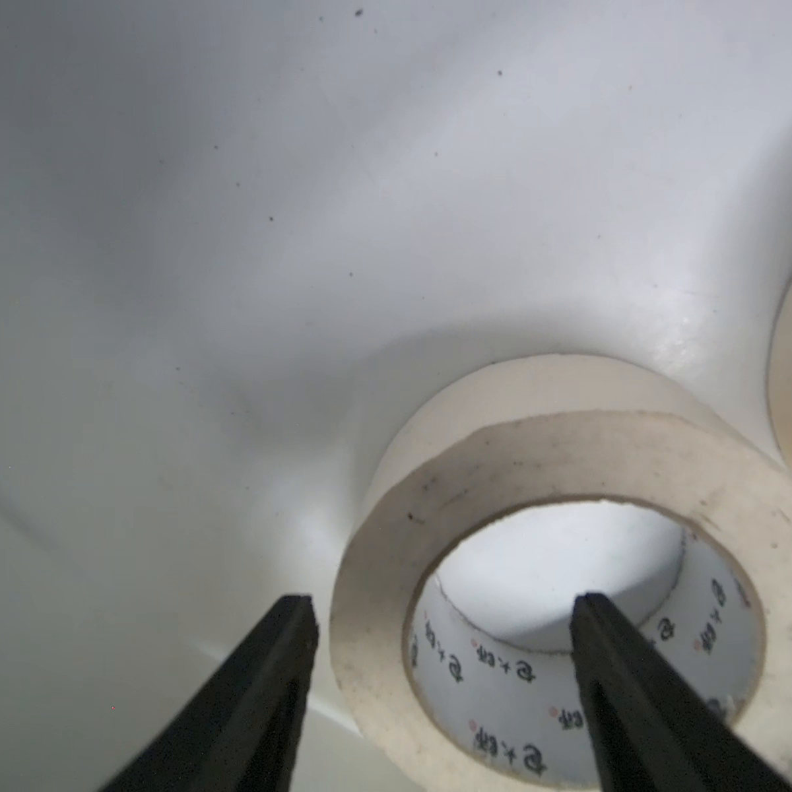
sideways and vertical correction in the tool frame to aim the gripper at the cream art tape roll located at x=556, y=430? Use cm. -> right by 2.1 cm / up by 4.1 cm
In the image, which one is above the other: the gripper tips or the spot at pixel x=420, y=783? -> the gripper tips
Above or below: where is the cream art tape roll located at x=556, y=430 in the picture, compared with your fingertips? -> above
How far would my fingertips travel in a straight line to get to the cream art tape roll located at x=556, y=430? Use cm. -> 4.7 cm
